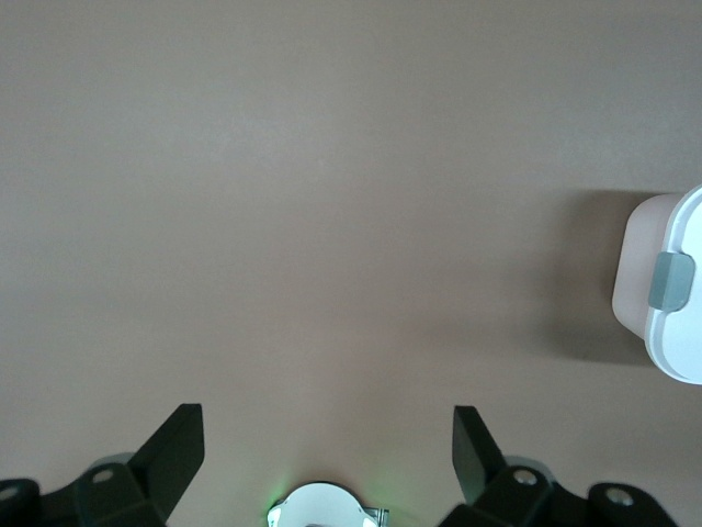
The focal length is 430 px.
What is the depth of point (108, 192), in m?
0.650
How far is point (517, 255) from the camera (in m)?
0.626
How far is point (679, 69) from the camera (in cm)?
56.9
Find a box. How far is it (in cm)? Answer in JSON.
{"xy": [664, 287], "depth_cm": 46.7}
